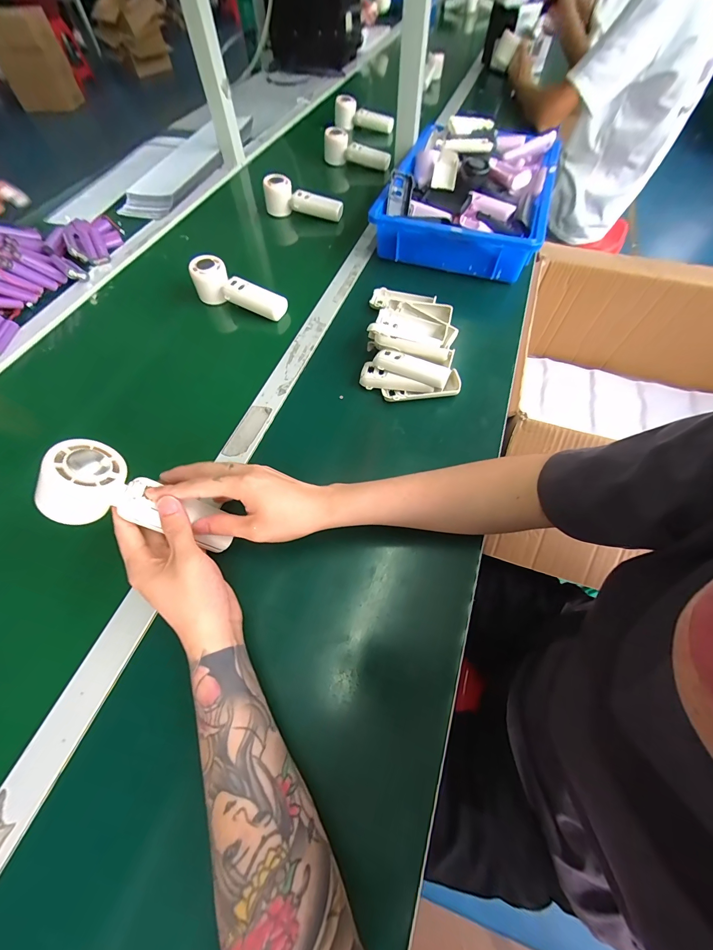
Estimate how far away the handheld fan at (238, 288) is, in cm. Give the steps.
Opposite edges: (188, 266), (279, 321)
Physical size ≈ 17.9 cm
Size in pixels = √((279 − 188)² + (321 − 266)²) = 106 px
Focal length ≈ 350 px
Distance from the camera = focal length × physical size / size in pixels = 350 × 17.9 / 106 = 59.1 cm
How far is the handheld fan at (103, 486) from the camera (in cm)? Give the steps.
Opposite edges: (33, 502), (231, 538)
Physical size ≈ 18.7 cm
Size in pixels = √((231 − 33)² + (538 − 502)²) = 201 px
Distance from the camera = focal length × physical size / size in pixels = 350 × 18.7 / 201 = 32.6 cm
